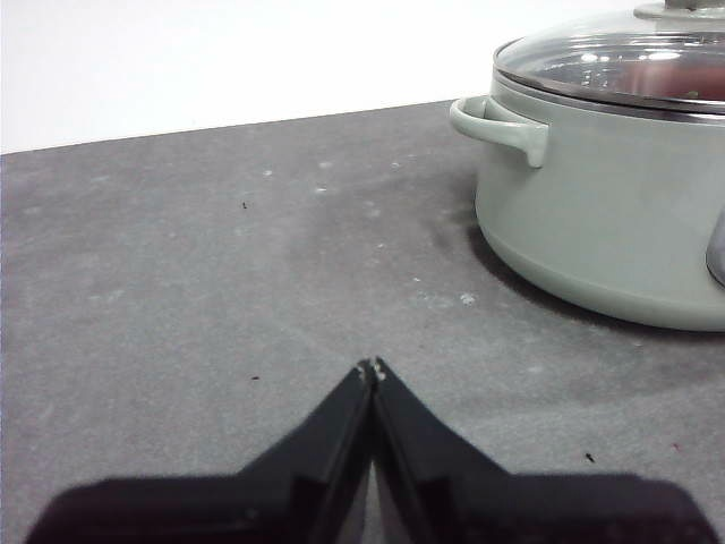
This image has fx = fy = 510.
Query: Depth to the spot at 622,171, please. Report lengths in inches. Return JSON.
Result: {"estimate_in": 10.5}
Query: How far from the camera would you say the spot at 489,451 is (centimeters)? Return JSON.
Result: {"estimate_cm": 25.5}
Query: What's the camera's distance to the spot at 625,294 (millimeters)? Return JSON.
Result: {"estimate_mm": 295}
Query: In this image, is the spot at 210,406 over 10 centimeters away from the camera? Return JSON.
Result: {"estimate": true}
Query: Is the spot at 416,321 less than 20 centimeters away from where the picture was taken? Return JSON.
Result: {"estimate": false}
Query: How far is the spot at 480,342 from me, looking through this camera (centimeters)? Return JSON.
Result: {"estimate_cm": 32.2}
